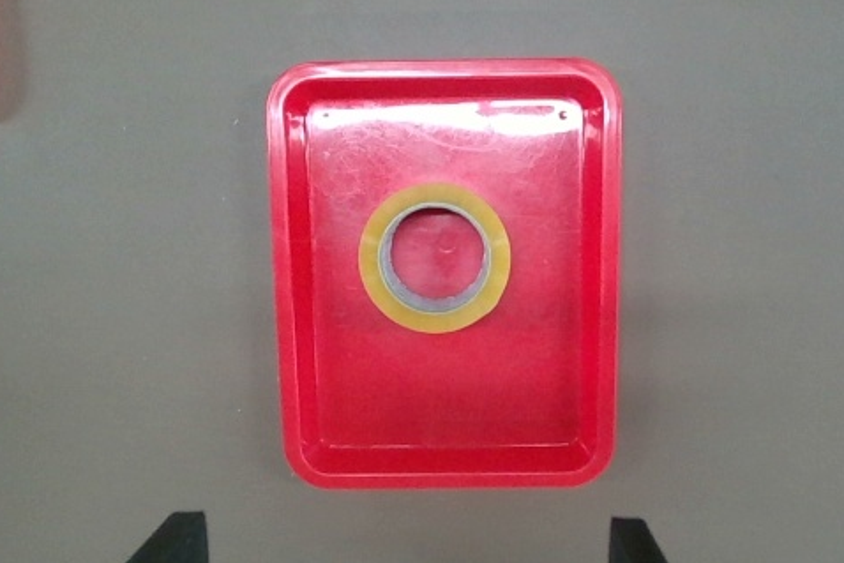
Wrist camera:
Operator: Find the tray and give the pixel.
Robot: 437,405
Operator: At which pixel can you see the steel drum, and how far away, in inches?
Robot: I don't see the steel drum anywhere in the frame.
